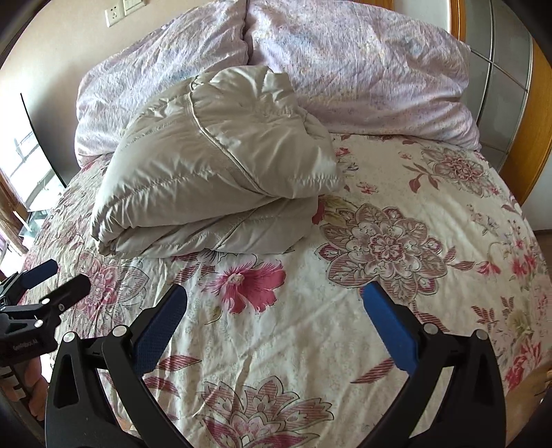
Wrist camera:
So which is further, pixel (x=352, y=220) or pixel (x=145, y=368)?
My answer is pixel (x=352, y=220).

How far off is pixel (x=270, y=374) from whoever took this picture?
About 5.7 inches from the camera.

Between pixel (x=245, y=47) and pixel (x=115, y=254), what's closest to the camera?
Closer: pixel (x=115, y=254)

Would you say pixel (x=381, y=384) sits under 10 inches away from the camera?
yes

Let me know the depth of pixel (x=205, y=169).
Pixel (x=205, y=169) sits about 6.1 inches away.

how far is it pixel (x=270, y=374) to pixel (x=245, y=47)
Looks like 21.2 inches.

